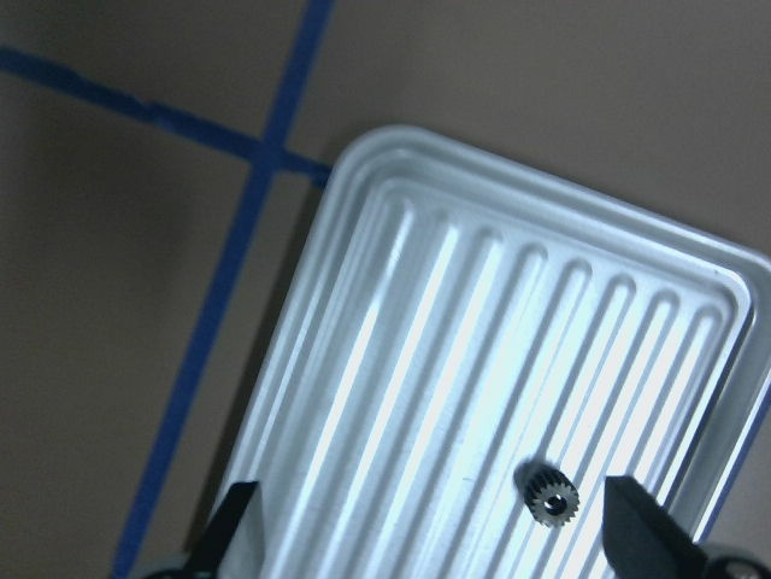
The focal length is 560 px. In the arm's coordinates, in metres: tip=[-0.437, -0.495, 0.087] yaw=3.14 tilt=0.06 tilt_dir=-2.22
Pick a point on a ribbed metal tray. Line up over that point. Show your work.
Ribbed metal tray: at (488, 316)
Going straight down, the gripper lands at: (409, 409)
Gap right in the image ~ 0.034 m
Gap up in the image ~ 0.040 m
Image right, in the arm's axes = (cos(yaw), sin(yaw)) = (cos(3.14), sin(3.14)) = (-1.000, 0.002)
Image up, in the arm's axes = (-sin(yaw), cos(yaw)) = (-0.002, -1.000)
Move = gap right * image right + gap up * image up = 0.034 * (-1.000, 0.002) + 0.040 * (-0.002, -1.000) = (-0.034, -0.040) m
Target = tip + move = (-0.437, -0.495) + (-0.034, -0.040) = (-0.471, -0.535) m
Distance to move = sqrt((-0.034)**2 + (-0.040)**2) = 0.052 m
Already lined up (within 0.02 m)? 0.052 >= 0.02, so no
